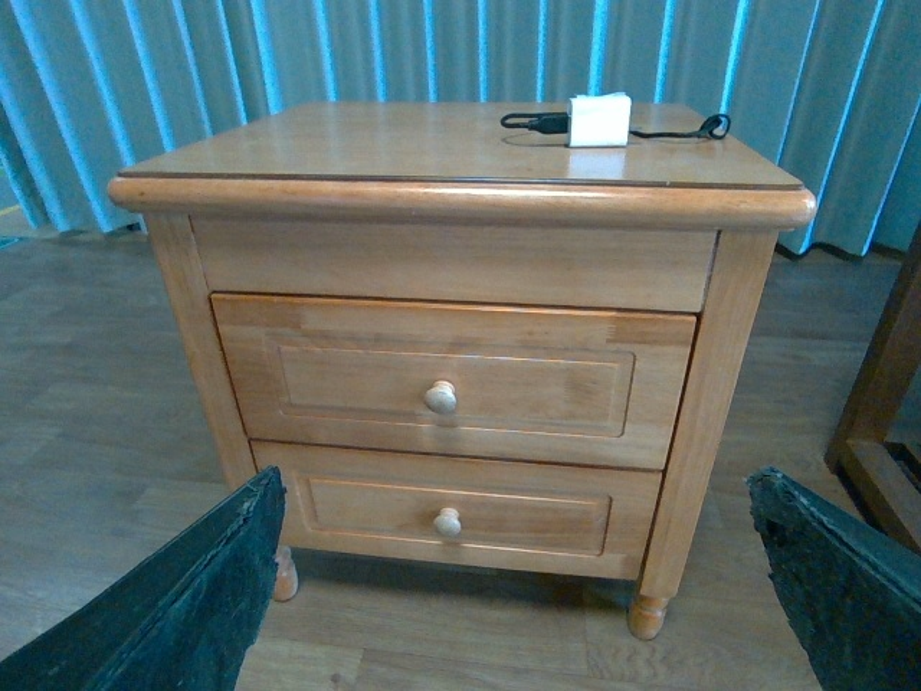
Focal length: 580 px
fingertips to the white charger block at <600, 118>: right 10.3 centimeters, up 0.2 centimeters, forward 41.9 centimeters
jaw tip to the round wooden knob at <442, 399> distance: 35.1 centimeters
